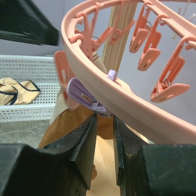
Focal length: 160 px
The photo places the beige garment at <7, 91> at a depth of 52.6 centimetres.
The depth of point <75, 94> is 12.6 centimetres.
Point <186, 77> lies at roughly 42.9 centimetres from the camera.
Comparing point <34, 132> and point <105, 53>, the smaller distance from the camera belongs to point <105, 53>.
